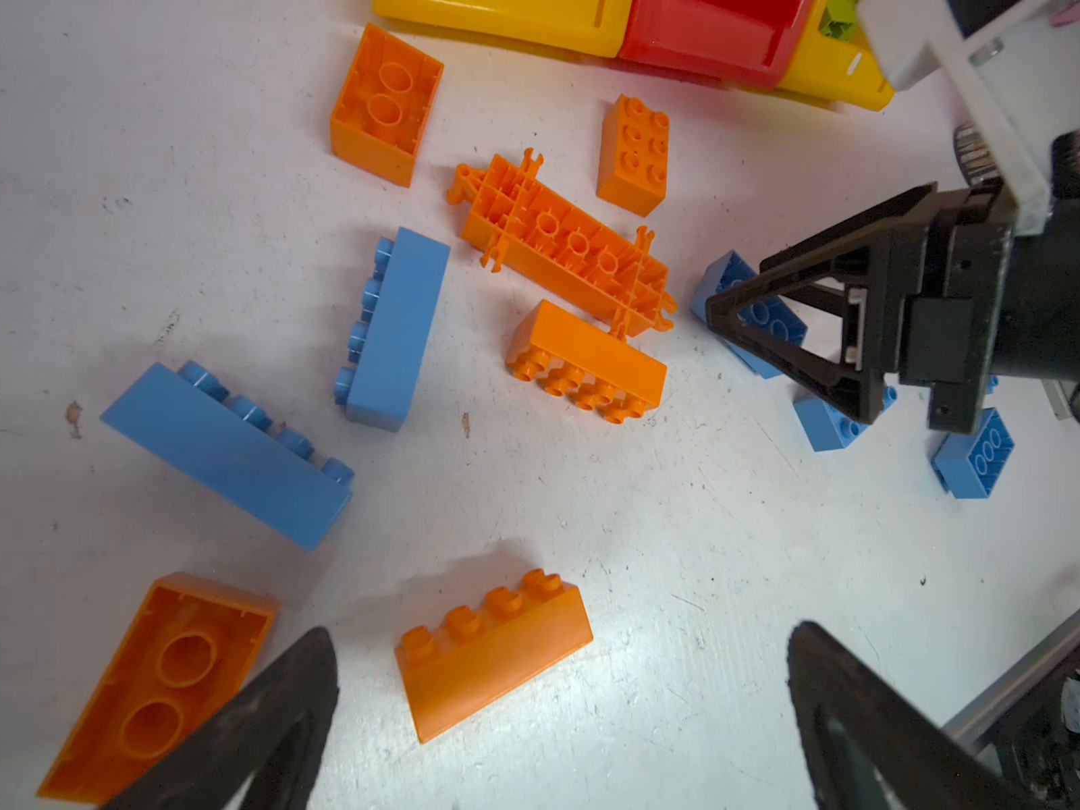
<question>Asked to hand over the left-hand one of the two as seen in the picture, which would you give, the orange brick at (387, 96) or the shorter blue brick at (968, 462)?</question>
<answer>the orange brick</answer>
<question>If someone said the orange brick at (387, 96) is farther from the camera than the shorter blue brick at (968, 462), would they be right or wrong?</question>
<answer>wrong</answer>
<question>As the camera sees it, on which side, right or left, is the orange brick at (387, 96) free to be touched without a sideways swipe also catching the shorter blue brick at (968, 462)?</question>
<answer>left</answer>
